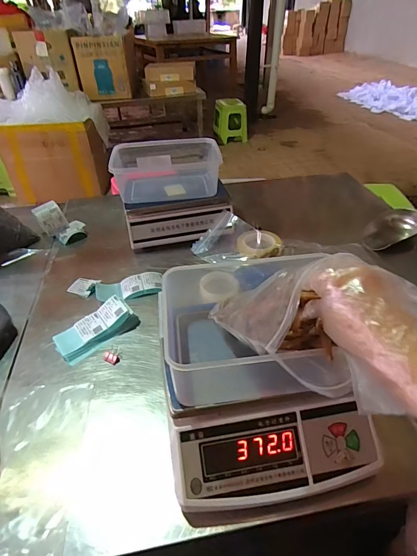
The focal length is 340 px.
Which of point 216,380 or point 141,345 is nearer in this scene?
point 216,380

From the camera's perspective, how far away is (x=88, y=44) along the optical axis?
7.516 ft

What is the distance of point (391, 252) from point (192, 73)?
7.342 feet

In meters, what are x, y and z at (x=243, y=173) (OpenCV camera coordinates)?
(0.263, -0.793, 2.586)

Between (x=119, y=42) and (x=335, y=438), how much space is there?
105.09 inches

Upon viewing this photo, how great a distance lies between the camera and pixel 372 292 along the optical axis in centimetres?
27.0

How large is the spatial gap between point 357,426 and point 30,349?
0.58m

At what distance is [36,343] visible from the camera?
66.5 cm

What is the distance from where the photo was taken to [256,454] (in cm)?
43.2

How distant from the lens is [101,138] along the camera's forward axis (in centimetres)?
219.6

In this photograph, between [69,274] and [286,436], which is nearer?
[286,436]

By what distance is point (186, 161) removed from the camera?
0.99 m

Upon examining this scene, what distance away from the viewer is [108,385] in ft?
1.93

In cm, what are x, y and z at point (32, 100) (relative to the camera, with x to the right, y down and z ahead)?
(-101.9, -103.0, 198.1)

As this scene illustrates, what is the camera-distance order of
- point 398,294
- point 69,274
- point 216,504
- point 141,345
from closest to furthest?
point 398,294 < point 216,504 < point 141,345 < point 69,274

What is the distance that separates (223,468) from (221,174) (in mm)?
2484

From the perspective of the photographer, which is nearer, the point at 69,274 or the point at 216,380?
the point at 216,380

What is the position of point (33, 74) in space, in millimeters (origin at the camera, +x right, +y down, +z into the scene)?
(-1060, -1233, 2073)

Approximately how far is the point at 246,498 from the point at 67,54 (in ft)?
9.11

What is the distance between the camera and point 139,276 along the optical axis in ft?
2.58

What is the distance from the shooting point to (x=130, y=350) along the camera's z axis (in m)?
0.65

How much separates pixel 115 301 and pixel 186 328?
22.2 centimetres

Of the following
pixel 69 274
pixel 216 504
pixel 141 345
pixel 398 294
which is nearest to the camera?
pixel 398 294
